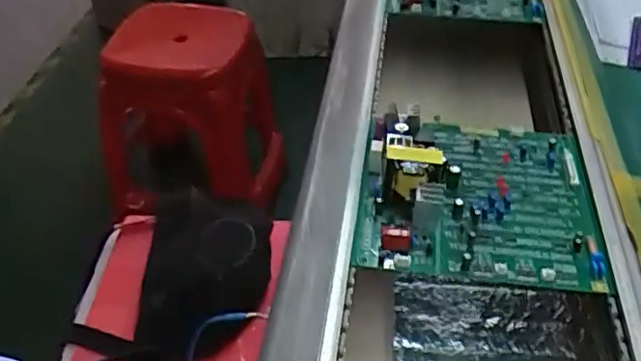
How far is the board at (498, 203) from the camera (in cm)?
50.3
